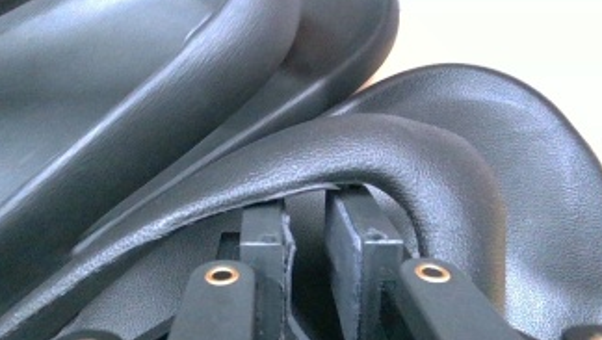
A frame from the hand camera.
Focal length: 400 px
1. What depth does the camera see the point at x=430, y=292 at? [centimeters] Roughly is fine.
7
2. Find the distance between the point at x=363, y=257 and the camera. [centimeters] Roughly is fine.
8
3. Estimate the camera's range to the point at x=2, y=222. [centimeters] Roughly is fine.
10
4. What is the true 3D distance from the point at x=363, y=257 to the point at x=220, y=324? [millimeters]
31
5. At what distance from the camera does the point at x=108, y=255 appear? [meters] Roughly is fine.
0.09
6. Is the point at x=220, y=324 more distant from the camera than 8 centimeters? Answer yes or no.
no
